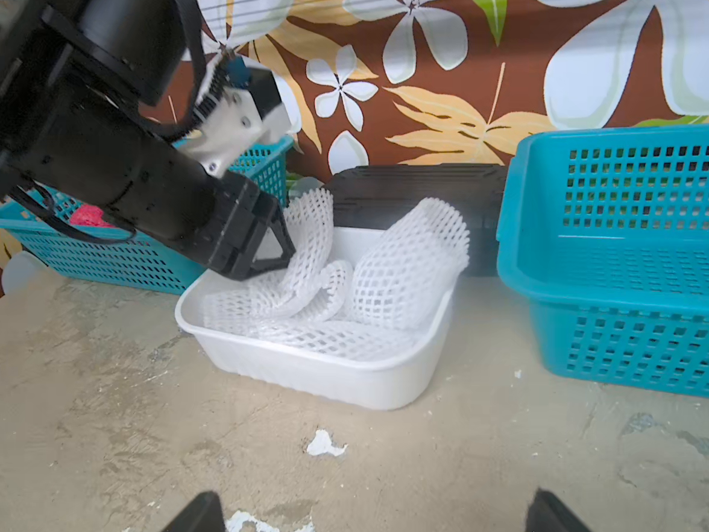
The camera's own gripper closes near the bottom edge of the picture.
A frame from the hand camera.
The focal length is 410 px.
Current distance from fingertips to the white plastic tray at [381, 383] in cm?

Around 19.0 centimeters

